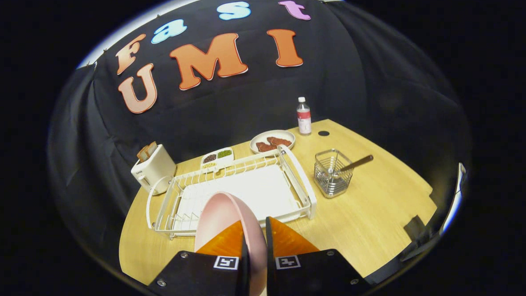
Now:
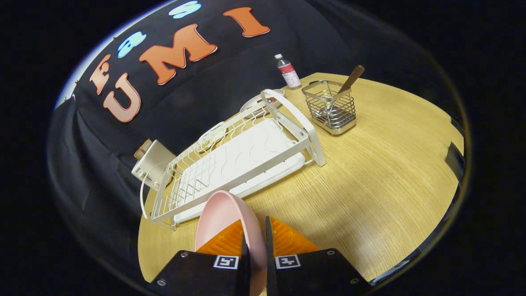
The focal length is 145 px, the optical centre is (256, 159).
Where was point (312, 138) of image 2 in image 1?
[313, 205]
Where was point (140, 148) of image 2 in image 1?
[145, 149]
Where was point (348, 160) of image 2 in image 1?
[330, 218]
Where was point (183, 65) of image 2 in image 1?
[209, 77]
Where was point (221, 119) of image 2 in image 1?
[228, 144]
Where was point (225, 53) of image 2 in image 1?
[252, 77]
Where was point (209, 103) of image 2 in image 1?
[221, 123]
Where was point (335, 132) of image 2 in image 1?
[328, 195]
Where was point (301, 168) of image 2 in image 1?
[296, 219]
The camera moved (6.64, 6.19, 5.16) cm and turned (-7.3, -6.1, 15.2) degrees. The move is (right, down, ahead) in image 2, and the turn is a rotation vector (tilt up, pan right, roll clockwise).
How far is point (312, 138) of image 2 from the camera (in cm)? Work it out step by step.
Same point in image 1: (313, 205)
Lens distortion: too large to triangulate
Depth by eye ≈ 17.9 cm
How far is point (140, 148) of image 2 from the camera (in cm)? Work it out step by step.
Same point in image 1: (145, 149)
Lens distortion: too large to triangulate
Depth by eye ≈ 45.5 cm
